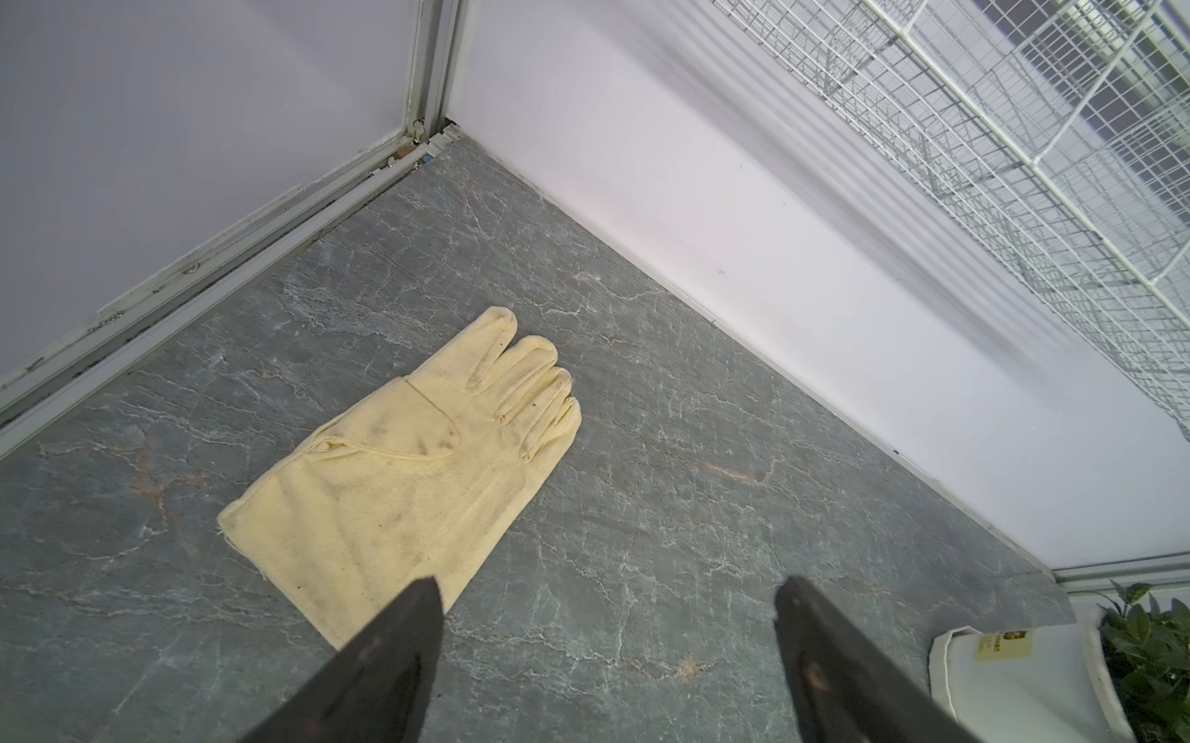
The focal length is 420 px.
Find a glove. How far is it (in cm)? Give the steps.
Position in the image: (398, 469)
Edge pixels: (357, 403), (487, 558)
Apparent size = √((487 − 357)² + (558 − 403)²) = 202 px
Real size ≈ 13.5 cm
Depth = focal length × real size ÷ apparent size = 420 × 13.5 ÷ 202 = 28.1 cm
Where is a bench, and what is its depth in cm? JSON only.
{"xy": [643, 451], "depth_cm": 40.2}
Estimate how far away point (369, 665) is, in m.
0.07
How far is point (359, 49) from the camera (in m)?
0.38
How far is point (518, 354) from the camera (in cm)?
37.2
